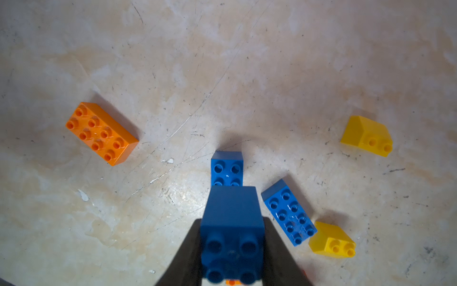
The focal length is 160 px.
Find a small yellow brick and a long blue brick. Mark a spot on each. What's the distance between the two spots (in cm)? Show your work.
Small yellow brick: pixel (330, 242), depth ≈ 17.4 cm
Long blue brick: pixel (286, 210), depth ≈ 18.0 cm
Difference in the image plane ≈ 5.6 cm
Depth difference = 18.0 − 17.4 = 0.6 cm
Distance = √(difference in the image plane² + depth difference²) = √(5.6² + 0.6²) = 5.6 cm
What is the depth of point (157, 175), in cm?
19.7
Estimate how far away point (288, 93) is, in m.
0.19
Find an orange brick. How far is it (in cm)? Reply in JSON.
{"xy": [91, 123], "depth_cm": 17.0}
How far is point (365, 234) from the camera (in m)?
0.20
